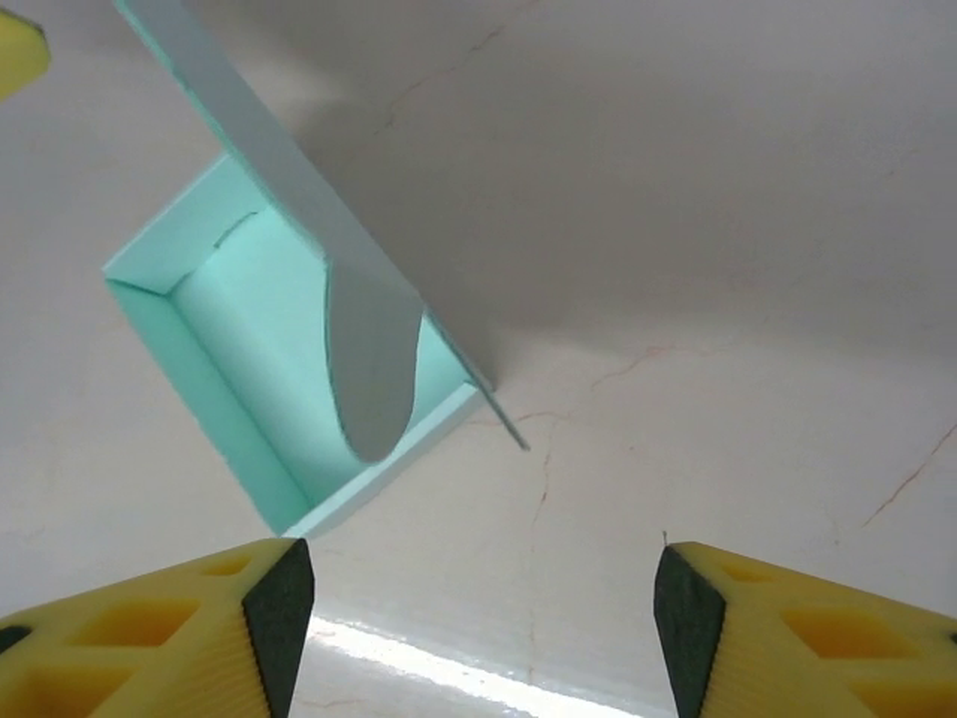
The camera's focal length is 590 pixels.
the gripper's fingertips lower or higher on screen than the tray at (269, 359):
lower
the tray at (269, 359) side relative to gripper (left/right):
left
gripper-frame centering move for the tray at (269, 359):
left by 0.102 m, then down by 0.055 m
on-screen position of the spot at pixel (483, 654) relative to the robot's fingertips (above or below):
below
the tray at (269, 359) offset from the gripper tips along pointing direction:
0.182 m
